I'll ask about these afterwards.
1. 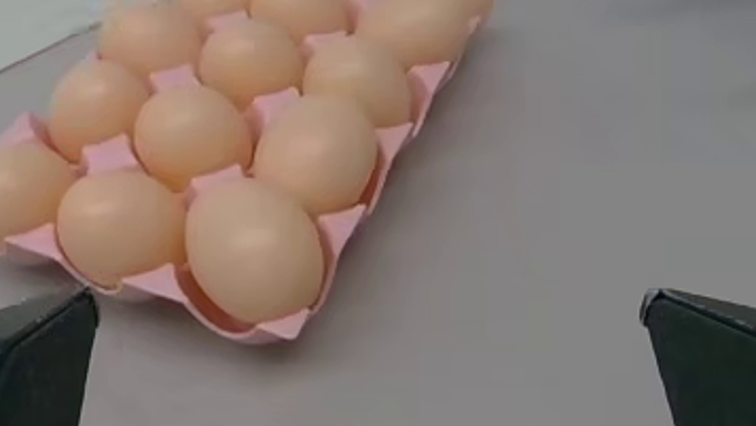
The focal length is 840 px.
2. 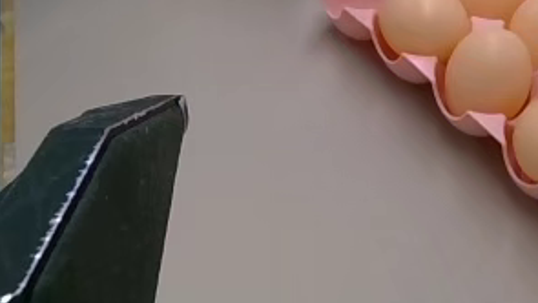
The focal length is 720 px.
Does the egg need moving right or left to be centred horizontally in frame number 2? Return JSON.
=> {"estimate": "left"}
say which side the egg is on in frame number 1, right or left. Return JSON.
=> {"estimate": "left"}
